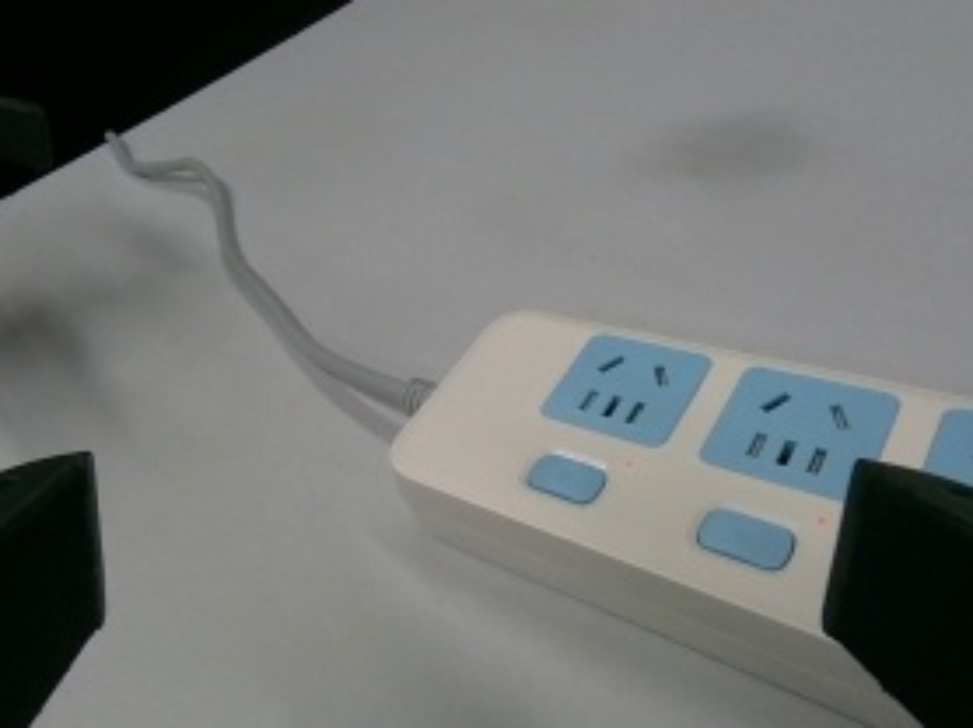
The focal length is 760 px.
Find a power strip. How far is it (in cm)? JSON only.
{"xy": [624, 460], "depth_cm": 18.2}
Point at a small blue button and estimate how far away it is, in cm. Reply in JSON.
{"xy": [743, 537], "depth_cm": 15.9}
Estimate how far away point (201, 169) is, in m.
0.453
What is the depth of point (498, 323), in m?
0.231
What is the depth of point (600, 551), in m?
0.168
